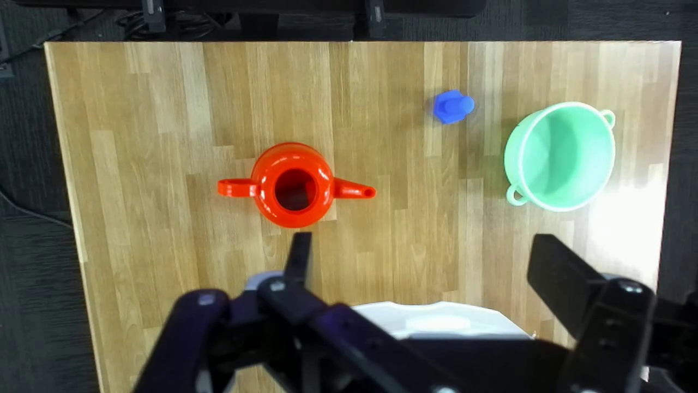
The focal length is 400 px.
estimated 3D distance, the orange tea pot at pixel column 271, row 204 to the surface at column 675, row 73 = 681 mm
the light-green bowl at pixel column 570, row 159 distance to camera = 622 mm
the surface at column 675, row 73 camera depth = 651 mm
